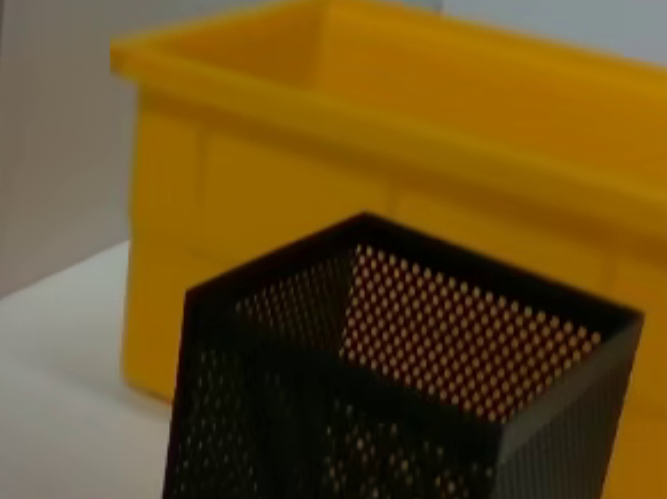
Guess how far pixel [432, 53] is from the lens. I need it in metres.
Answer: 0.495
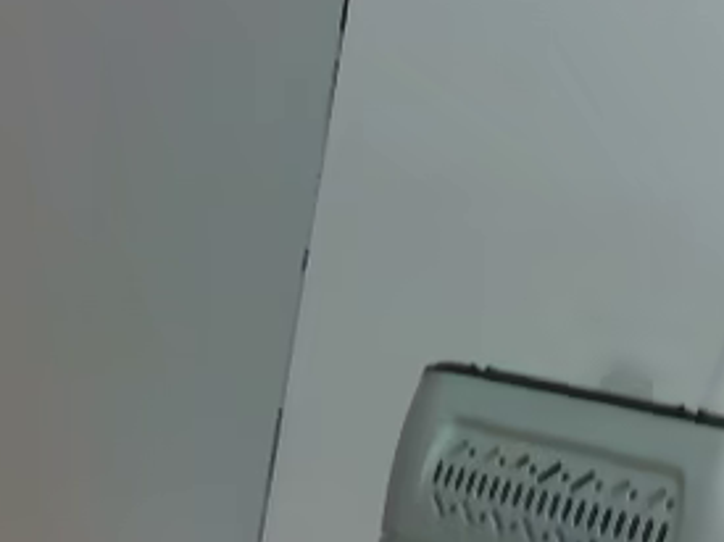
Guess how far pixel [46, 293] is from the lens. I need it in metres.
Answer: 0.682
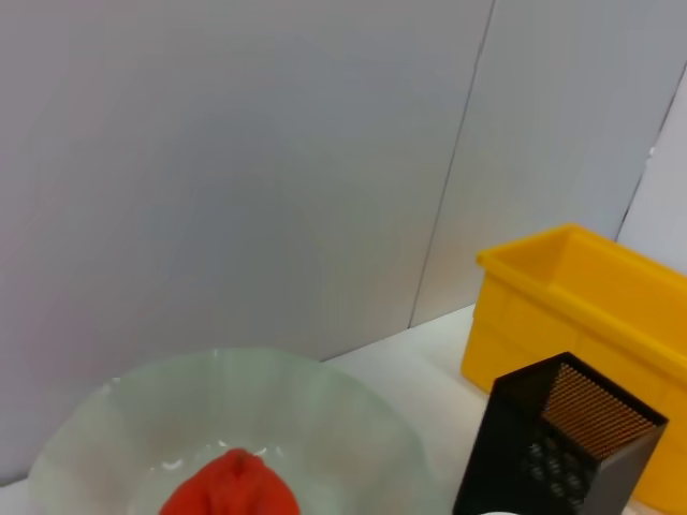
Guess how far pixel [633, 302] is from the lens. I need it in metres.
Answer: 0.547
